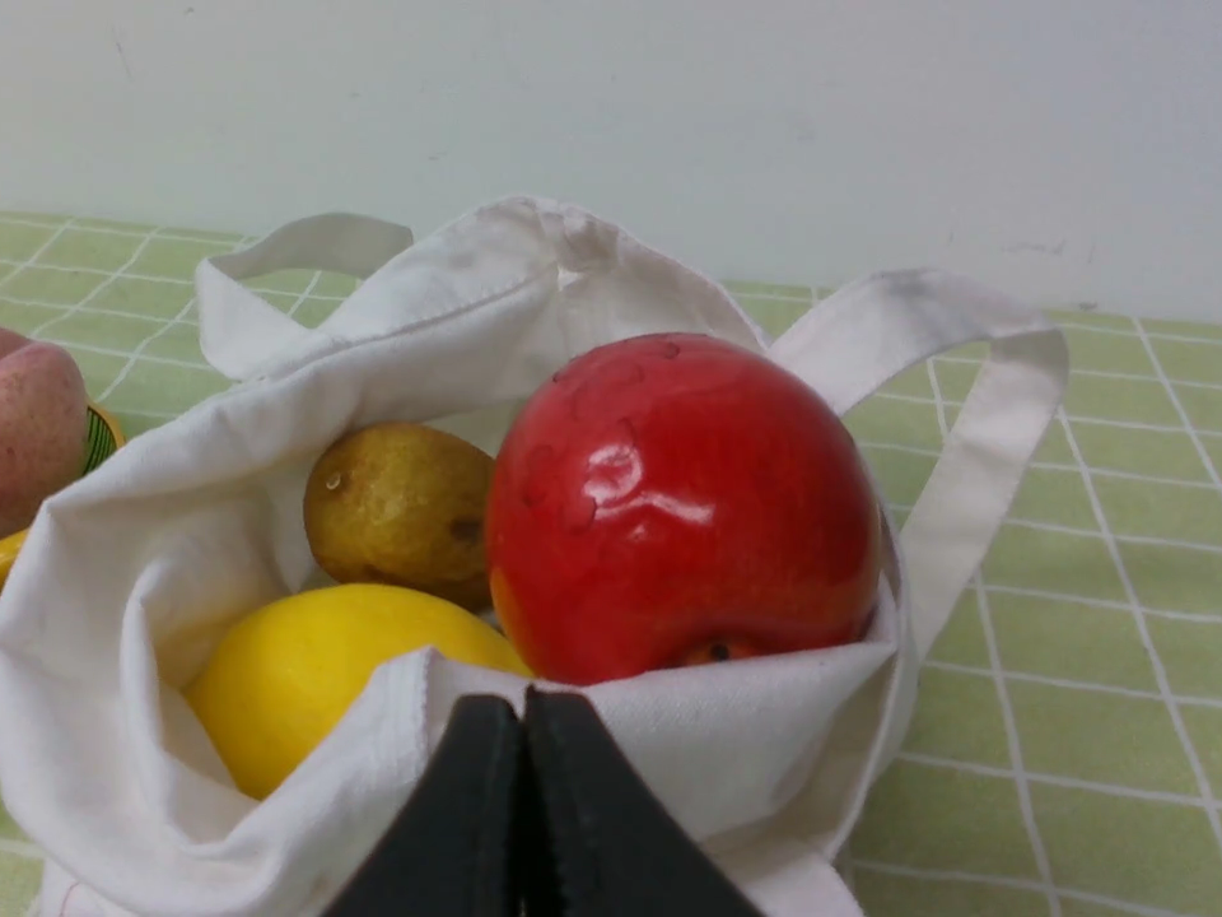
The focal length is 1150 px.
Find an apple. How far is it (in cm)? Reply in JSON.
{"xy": [682, 501], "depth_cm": 21.7}
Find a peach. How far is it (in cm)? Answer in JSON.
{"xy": [4, 383], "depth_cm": 35.8}
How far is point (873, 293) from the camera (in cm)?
27.7
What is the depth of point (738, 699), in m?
0.217
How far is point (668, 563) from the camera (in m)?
0.217
